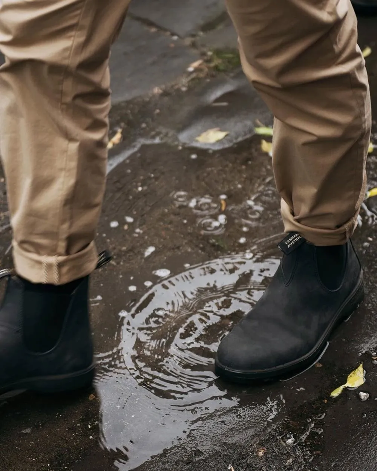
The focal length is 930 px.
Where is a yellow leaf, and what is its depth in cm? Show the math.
Pixel: (211, 136)
Endpoints: (195, 139), (228, 132)
Apparent span = sqrt((228 - 195)^2 + (139 - 132)^2) = 34 px
Actual span ≈ 7.9 cm
Distance from the camera = focal length * actual span / apparent span = 930 * 7.9 / 34 = 216.1 cm
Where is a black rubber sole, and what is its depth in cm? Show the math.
Pixel: (302, 360)
Endpoints: (230, 381), (363, 298)
Apparent span = sqrt((363 - 230)^2 + (381 - 298)^2) = 157 px
Actual span ≈ 25.5 cm
Distance from the camera = focal length * actual span / apparent span = 930 * 25.5 / 157 = 151.1 cm
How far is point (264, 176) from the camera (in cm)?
199.9
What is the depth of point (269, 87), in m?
1.36
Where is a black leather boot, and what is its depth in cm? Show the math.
Pixel: (294, 313)
Endpoints: (233, 381), (352, 245)
Apparent span = sqrt((352 - 233)^2 + (381 - 245)^2) = 181 px
Actual span ≈ 29.7 cm
Distance from the camera = focal length * actual span / apparent span = 930 * 29.7 / 181 = 152.6 cm
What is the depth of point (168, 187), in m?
1.98
